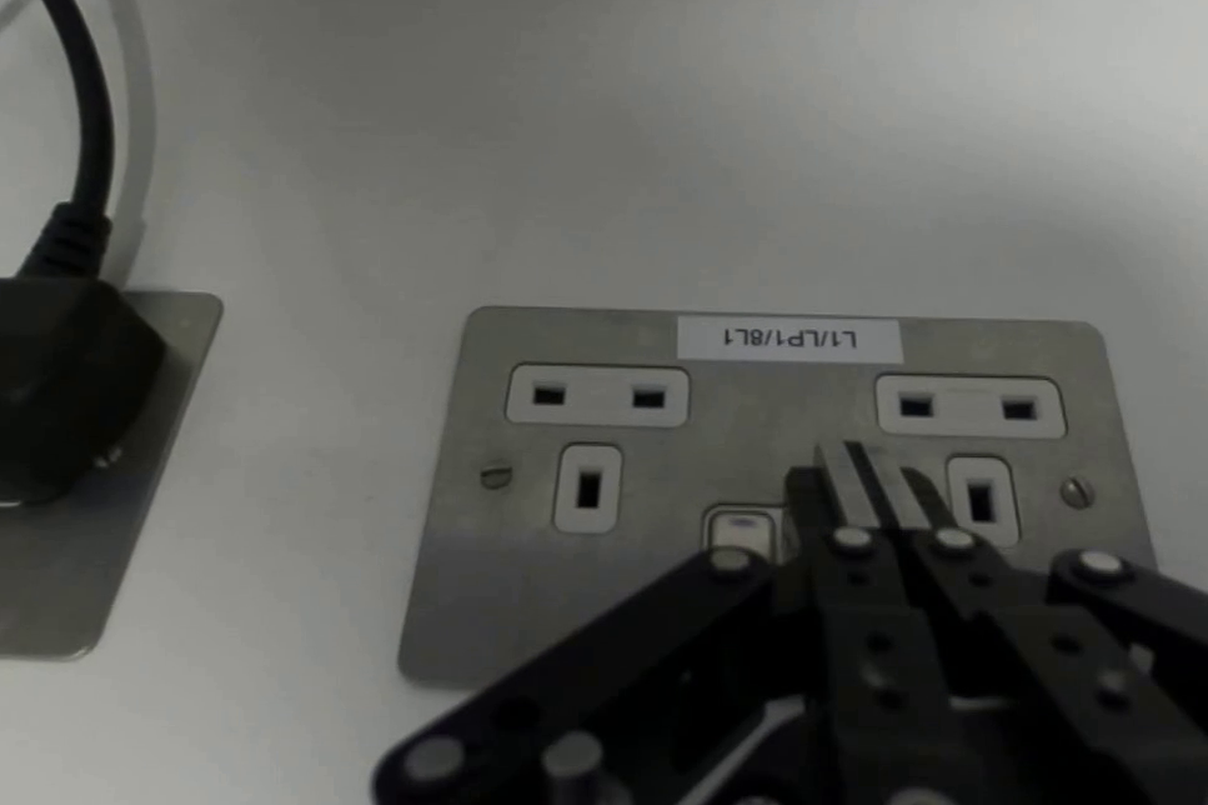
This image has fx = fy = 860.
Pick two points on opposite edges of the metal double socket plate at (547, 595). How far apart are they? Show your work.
Real span ≈ 15.1 cm
Edges: (429, 507), (1114, 384)
Apparent span = √((1114 - 429)² + (507 - 384)²) = 696 px
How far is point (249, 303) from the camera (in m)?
0.20
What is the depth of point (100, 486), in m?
0.18
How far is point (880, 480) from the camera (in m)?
0.15
